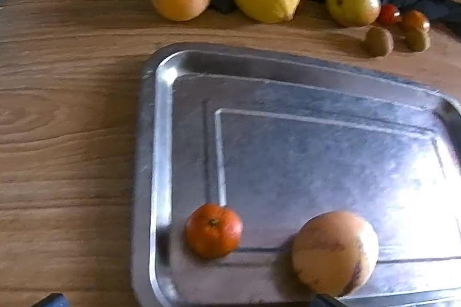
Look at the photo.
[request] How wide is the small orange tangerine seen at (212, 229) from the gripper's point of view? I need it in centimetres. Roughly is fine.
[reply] Around 3 centimetres, I'd say.
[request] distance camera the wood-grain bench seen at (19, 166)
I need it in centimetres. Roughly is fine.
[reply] About 22 centimetres from the camera.
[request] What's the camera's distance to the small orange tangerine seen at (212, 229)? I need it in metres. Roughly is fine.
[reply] That's 0.20 metres.
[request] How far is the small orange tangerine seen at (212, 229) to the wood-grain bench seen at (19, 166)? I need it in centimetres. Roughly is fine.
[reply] Around 13 centimetres.
